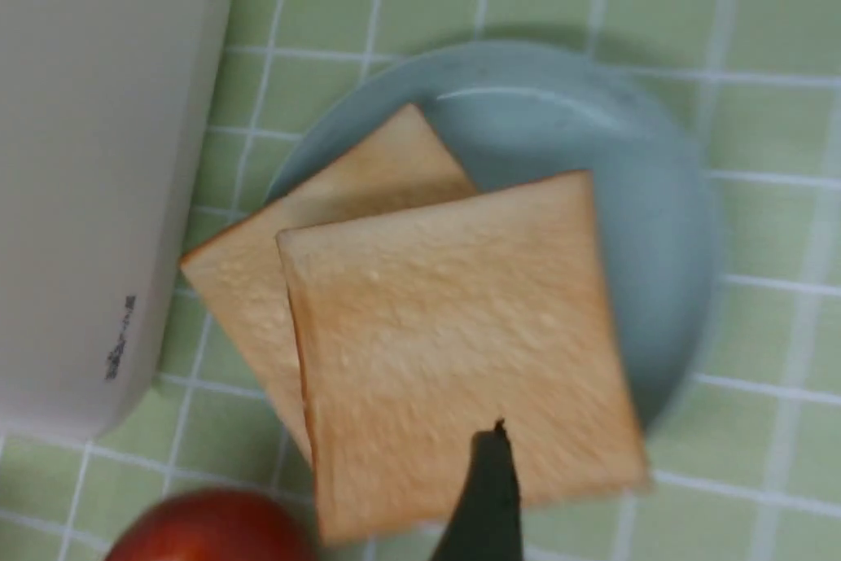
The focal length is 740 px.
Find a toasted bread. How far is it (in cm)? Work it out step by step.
Location: (453, 320)
Endpoints: (304, 387), (614, 327)
Apparent size = √((614 - 304)² + (387 - 327)²) = 316 px
Physical size ≈ 11.2 cm
Depth = focal length × physical size / apparent size = 740 × 11.2 / 316 = 26.2 cm
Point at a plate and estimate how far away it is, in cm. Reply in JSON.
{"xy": [537, 115], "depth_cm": 30.3}
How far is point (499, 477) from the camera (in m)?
0.097
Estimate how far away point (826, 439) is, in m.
0.268
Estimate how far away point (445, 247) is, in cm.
26.8
